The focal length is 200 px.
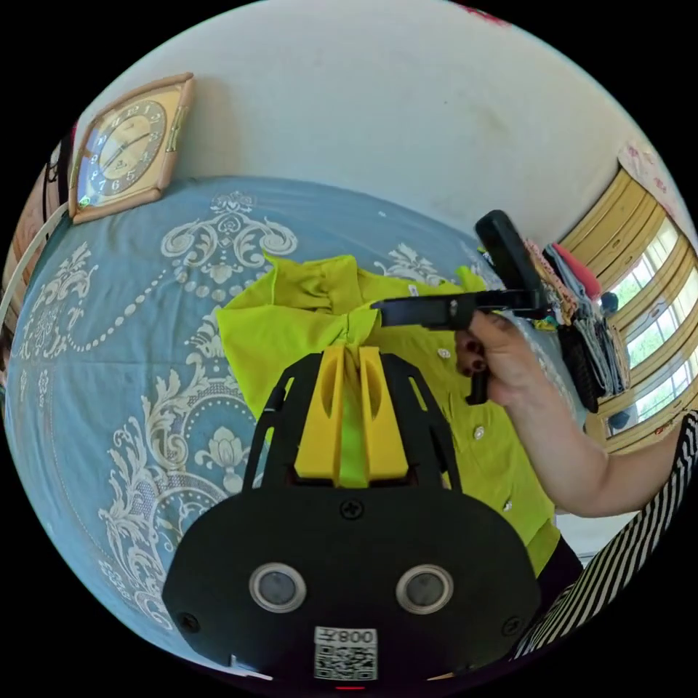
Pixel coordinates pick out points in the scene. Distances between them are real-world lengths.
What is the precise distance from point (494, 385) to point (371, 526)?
17.8 cm

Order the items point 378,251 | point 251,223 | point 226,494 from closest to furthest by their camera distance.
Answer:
point 226,494, point 251,223, point 378,251

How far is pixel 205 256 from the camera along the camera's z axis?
0.24m

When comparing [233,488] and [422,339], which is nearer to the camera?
[233,488]

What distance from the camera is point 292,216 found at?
0.35m

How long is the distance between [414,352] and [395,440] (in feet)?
0.74

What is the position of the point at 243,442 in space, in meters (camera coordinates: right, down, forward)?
(-0.102, 0.082, 0.165)

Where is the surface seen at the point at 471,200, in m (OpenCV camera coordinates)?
(0.481, -0.624, 0.598)

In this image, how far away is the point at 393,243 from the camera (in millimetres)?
419

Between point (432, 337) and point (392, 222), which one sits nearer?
point (432, 337)

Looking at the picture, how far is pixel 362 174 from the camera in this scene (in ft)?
1.56

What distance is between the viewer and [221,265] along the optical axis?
0.792ft

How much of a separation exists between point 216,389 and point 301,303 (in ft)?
0.43

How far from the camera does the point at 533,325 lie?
553 millimetres

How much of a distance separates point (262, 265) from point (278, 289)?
87 mm

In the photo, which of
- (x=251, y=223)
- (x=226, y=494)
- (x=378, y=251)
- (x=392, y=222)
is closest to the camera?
(x=226, y=494)

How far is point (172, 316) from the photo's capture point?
18.6cm

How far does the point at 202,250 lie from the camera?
0.24 meters

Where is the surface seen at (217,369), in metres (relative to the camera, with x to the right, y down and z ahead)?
(-0.141, 0.015, 0.185)

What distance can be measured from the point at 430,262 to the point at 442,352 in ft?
0.87

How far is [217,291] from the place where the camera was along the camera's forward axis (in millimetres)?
223

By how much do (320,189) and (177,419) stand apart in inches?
23.47

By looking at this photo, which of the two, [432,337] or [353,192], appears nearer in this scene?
[432,337]
